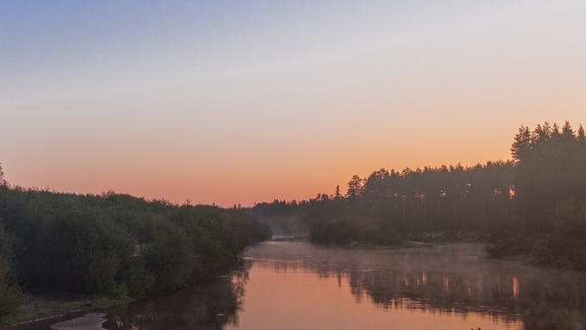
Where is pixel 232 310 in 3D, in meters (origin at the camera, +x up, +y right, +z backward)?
(-6.52, -2.87, -32.46)

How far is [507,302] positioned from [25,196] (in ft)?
83.7

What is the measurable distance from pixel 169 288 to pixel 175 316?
9.02m

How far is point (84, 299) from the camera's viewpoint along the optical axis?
105 feet

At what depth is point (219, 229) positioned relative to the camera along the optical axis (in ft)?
174

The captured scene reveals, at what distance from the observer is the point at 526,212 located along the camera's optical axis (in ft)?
275

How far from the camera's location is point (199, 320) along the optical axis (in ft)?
95.1

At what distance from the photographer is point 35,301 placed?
3045cm

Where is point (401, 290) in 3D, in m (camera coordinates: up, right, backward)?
(-6.90, 5.68, -41.94)

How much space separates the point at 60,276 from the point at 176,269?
7.75 metres

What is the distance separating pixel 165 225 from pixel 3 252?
55.9 ft

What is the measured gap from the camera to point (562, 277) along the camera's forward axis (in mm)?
50049

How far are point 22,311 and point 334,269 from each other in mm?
34005

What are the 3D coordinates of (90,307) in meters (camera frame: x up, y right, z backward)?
(-6.23, -8.89, -30.31)

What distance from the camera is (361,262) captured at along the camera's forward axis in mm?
66352

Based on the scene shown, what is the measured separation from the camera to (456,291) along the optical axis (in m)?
41.9

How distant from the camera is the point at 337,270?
2207 inches

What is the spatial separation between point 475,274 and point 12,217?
107 feet
